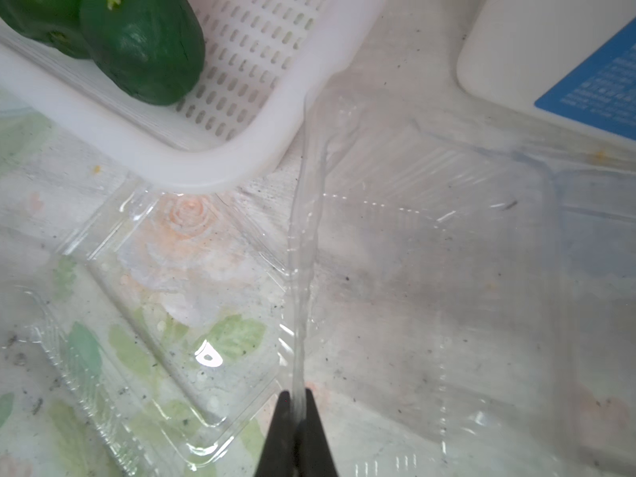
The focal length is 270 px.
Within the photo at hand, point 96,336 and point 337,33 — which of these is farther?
point 96,336

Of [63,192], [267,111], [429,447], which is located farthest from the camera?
[63,192]

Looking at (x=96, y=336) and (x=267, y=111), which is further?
(x=96, y=336)

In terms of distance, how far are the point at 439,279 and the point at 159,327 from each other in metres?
0.20

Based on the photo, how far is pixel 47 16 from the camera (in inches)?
6.11

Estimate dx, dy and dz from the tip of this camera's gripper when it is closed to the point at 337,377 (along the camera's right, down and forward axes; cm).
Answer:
(2.1, 3.3, 8.5)

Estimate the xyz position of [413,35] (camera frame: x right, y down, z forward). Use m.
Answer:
(0.067, -0.136, 0.206)

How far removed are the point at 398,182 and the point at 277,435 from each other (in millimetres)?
164

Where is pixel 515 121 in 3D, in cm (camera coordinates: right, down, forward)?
(13.2, -7.3, 19.6)

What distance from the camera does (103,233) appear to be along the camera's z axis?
0.636ft

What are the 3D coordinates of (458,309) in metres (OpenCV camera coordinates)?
(0.090, 0.043, 0.182)

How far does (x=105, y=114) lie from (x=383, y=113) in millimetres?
168

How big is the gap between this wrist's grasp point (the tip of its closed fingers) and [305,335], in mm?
89

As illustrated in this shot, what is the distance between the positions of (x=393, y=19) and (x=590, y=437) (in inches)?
11.15

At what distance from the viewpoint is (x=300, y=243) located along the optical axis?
0.19 m

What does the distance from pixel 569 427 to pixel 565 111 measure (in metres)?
0.17

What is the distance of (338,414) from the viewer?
17.5 centimetres

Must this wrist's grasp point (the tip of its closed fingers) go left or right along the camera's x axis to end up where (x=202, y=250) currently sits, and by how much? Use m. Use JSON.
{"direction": "left", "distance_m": 0.078}

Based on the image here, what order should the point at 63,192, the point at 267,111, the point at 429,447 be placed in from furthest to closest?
1. the point at 63,192
2. the point at 429,447
3. the point at 267,111

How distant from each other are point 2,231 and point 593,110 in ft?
1.36

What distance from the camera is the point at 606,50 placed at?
0.435 feet

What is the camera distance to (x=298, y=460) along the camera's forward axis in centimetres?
7.1

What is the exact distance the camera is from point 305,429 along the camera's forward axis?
0.07 metres

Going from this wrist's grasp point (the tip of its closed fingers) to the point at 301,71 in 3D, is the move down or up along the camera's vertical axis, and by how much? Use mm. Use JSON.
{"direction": "up", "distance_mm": 119}

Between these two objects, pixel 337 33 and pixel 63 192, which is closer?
pixel 337 33

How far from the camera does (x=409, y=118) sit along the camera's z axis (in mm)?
198

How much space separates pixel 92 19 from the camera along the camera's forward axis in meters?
0.14
